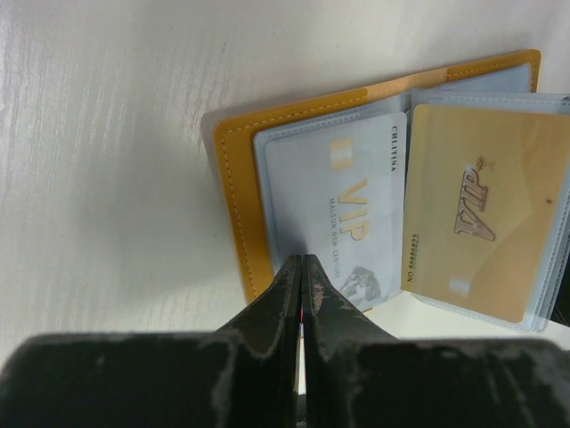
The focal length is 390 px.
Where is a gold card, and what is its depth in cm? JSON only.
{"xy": [490, 155], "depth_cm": 13.6}
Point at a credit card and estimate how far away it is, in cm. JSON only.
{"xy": [335, 165], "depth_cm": 14.0}
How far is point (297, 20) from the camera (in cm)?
12.5
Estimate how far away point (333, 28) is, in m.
0.132
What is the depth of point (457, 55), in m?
0.161
